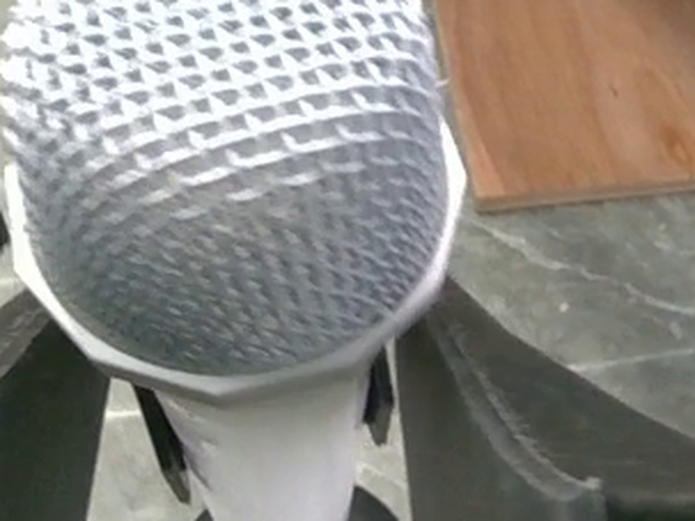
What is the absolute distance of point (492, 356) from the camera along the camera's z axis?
101mm

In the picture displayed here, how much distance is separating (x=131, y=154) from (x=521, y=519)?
0.146 feet

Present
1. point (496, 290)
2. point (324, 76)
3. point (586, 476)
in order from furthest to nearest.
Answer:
point (496, 290), point (324, 76), point (586, 476)

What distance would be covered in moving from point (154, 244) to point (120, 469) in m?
0.41

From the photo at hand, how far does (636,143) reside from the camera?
1.825 ft

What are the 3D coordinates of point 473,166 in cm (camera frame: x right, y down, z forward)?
(6.9, -5.3, 55.3)

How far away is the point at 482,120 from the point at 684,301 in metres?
0.15

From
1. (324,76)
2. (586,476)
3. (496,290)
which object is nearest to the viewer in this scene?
(586,476)

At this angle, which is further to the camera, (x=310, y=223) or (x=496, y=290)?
(x=496, y=290)

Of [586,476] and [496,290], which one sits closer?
[586,476]

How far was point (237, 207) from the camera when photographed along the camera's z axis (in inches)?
3.51

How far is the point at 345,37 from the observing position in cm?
9.1

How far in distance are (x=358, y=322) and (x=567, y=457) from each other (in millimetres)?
34

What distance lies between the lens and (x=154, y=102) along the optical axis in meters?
0.09

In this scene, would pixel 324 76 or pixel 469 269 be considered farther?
pixel 469 269

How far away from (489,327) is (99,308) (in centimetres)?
4.2

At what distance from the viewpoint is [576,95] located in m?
0.58

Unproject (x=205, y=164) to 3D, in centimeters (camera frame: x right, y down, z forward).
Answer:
(-1.3, -0.9, 8.7)

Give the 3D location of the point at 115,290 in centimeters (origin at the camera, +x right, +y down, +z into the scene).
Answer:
(-2.3, 0.3, 9.6)

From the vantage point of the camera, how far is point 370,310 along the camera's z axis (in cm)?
10.3

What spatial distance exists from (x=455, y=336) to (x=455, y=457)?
1.5cm

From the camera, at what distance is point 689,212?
0.55m

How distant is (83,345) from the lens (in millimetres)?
105
